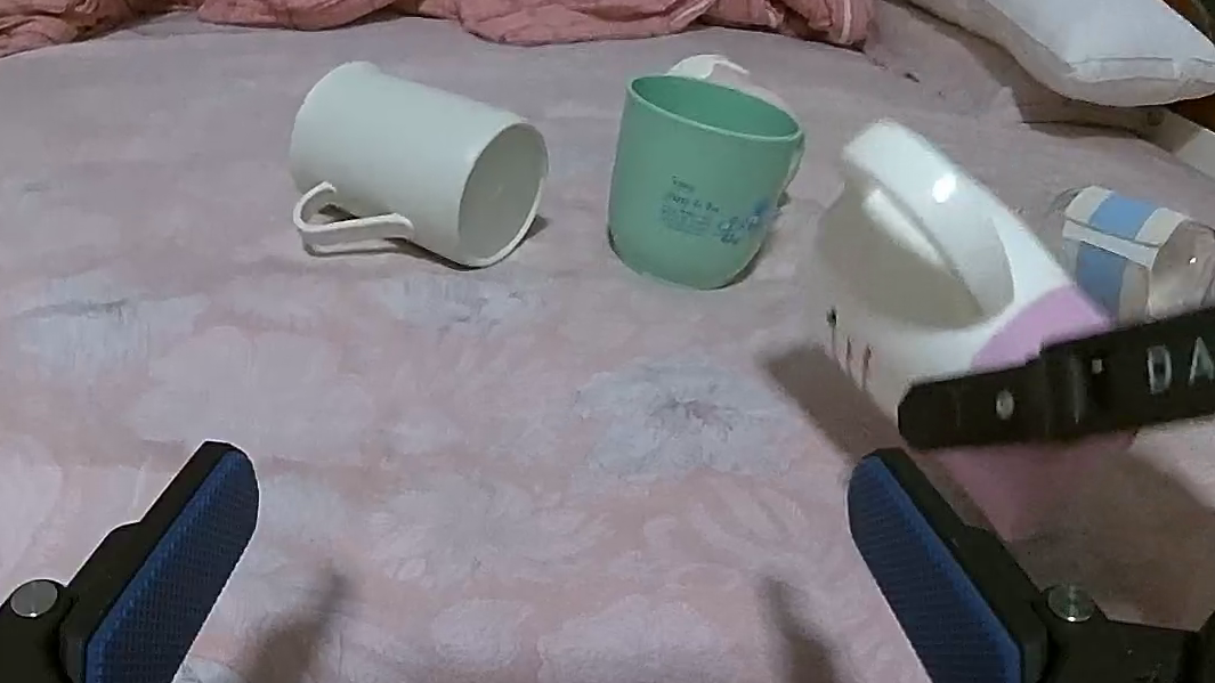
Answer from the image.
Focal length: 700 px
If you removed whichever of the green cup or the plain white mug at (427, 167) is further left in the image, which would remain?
The green cup.
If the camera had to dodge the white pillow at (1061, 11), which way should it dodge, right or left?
Left.
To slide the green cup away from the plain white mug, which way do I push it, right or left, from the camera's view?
Right.
